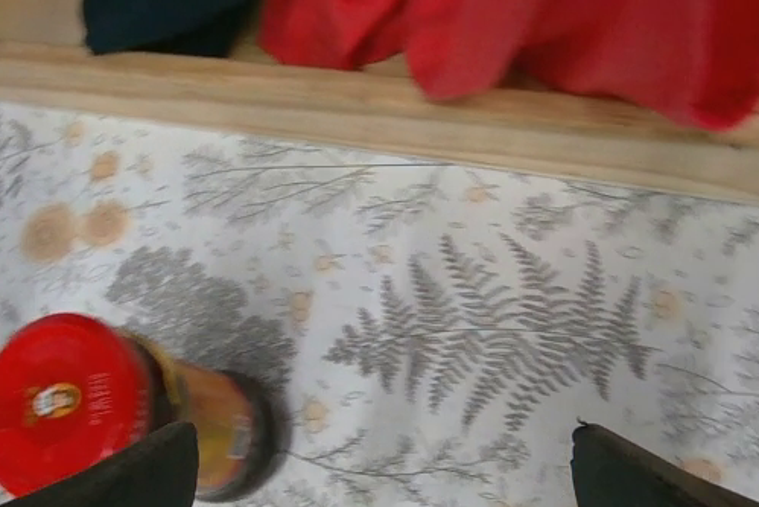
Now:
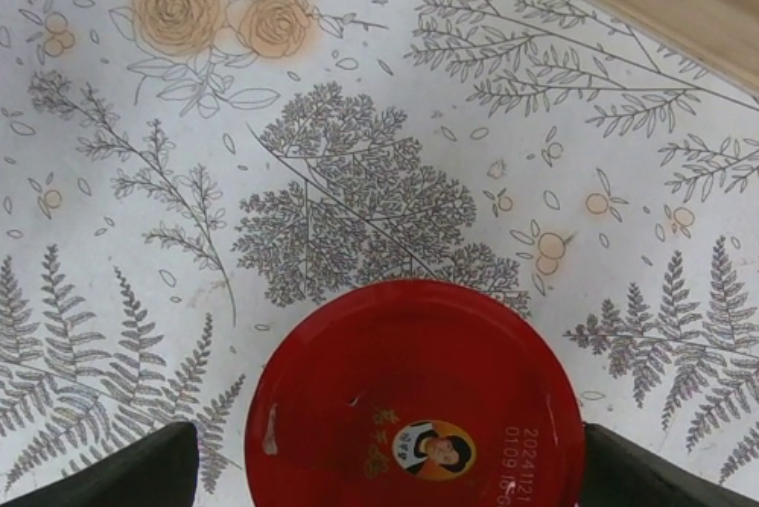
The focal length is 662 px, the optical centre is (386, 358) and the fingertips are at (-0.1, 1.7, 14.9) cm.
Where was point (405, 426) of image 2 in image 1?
[39, 392]
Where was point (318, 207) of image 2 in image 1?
[147, 327]
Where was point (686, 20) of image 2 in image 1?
[332, 130]
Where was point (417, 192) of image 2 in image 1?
[206, 296]
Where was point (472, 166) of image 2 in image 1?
[237, 267]
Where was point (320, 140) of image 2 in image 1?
[141, 285]
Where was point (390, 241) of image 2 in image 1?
[196, 334]
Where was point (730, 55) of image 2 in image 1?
[368, 139]
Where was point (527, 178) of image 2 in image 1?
[274, 263]
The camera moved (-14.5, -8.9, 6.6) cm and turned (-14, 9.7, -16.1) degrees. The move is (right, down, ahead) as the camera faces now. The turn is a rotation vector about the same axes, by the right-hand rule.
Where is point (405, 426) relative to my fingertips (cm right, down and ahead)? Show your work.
Match in image 1: (39, 392)
Lens distortion: small
With the camera's turn undone = (39, 392) rotated by (14, -9.7, 16.1) degrees = (-106, 93)
Parallax in x = -106 − 405 = -511 px
Pixels from centre = -106 − 386 = -492 px
Depth = (focal length × move right − pixels from centre × move ahead) ÷ parallax = (662 × (-14.5) − (-492) × 6.6) ÷ (-511) = (-9599 − (-3247.2)) ÷ (-511) = -6351.8 ÷ (-511) = 12.4 cm
Right of the camera = (x − centre x) × depth ÷ focal length = (405 − 386) × 12.4 ÷ 662 = 0.4 cm
Down from the camera = (y − centre y) × depth ÷ focal length = (426 − 358) × 12.4 ÷ 662 = 1.3 cm
Offset = (right, down, depth) − fingertips = (0.4, 1.3, 12.4) − (-0.1, 1.7, 14.9) = (0.5, -0.4, -2.5) cm
Between the fingers? no
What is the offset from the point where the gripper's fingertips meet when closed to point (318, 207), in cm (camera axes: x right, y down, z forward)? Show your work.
Match in image 1: (147, 327)
Lens distortion: small
With the camera's turn undone = (147, 327) rotated by (14, -9.7, 16.1) degrees = (39, 58)
Parallax in x = 39 − 318 = -279 px
Pixels from centre = 39 − 386 = -347 px
Depth = (focal length × move right − pixels from centre × move ahead) ÷ parallax = (662 × (-14.5) − (-347) × 6.6) ÷ (-279) = (-9599 − (-2290.2)) ÷ (-279) = -7308.8 ÷ (-279) = 26.2 cm
Right of the camera = (x − centre x) × depth ÷ focal length = (318 − 386) × 26.2 ÷ 662 = -2.7 cm
Down from the camera = (y − centre y) × depth ÷ focal length = (207 − 358) × 26.2 ÷ 662 = -6.0 cm
Offset = (right, down, depth) − fingertips = (-2.7, -6.0, 26.2) − (-0.1, 1.7, 14.9) = (-2.6, -7.7, 11.3) cm
Between the fingers? no
